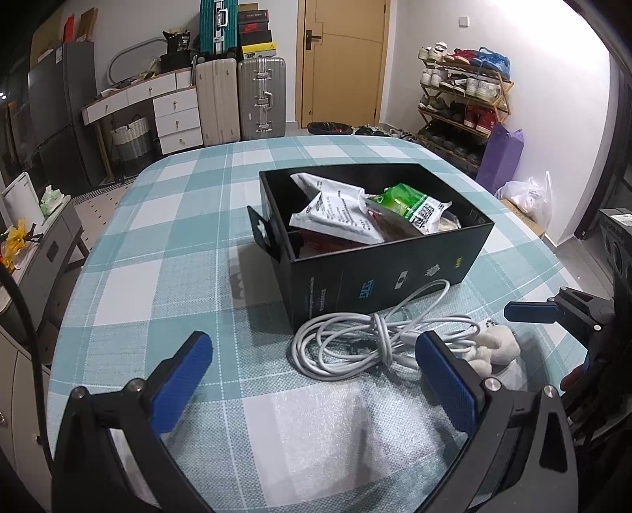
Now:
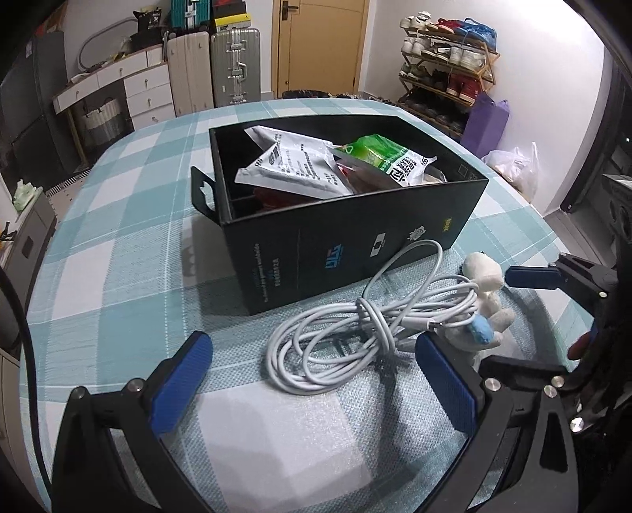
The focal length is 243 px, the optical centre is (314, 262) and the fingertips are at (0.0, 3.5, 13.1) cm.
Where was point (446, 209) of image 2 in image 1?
[458, 249]
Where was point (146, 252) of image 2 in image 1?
[195, 274]
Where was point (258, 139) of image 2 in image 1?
[303, 186]
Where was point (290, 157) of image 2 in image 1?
[331, 203]
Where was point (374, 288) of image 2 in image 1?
[395, 315]
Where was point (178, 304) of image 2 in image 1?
[229, 321]
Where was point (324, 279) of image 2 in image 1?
[357, 306]
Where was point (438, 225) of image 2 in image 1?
[451, 263]
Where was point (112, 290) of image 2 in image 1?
[162, 305]
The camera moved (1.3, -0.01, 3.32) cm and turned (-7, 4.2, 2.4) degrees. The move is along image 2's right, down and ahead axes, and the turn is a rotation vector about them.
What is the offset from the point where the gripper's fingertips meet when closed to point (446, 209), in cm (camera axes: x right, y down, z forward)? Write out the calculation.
In image 1: (458, 249)
Lens distortion: too large to triangulate
Depth by eye: about 13.9 cm
Right of the camera: about 8.6 cm
Down from the camera: about -3.5 cm
From the fingertips = (right, down, depth) - fingertips = (8.6, -3.5, 13.9) - (0.0, 3.5, 13.1) = (8.6, -7.0, 0.8) cm
Would the fingertips close on that exact spot? no
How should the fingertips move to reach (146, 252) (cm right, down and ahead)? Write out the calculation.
In image 1: (195, 274)
Lens distortion: too large to triangulate
Depth by eye: about 16.5 cm
Right of the camera: about -13.8 cm
Down from the camera: about -0.8 cm
From the fingertips = (right, down, depth) - fingertips = (-13.8, -0.8, 16.5) - (0.0, 3.5, 13.1) = (-13.8, -4.3, 3.4) cm
Would the fingertips close on that exact spot? no
